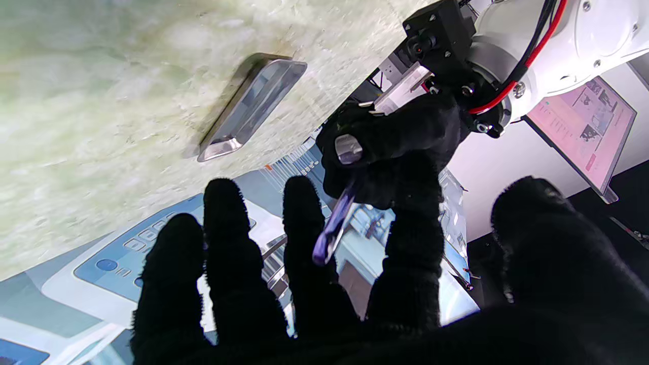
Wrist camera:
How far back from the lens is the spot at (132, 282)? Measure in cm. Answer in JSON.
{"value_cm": 51.5}

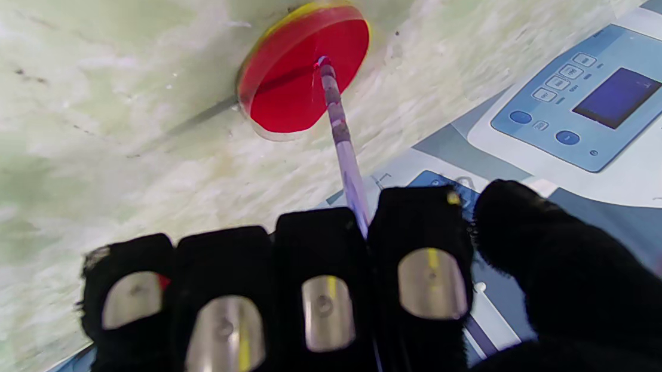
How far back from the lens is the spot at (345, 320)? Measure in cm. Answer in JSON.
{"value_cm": 6.3}

